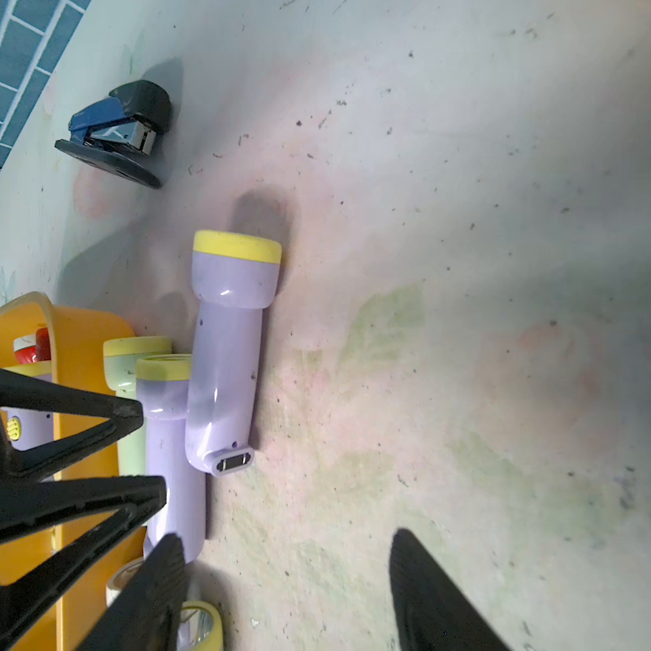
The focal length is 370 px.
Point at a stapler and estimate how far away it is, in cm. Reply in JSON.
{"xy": [114, 132], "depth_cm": 29.4}
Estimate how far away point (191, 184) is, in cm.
26.7
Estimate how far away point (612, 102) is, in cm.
11.6
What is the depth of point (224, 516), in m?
0.239
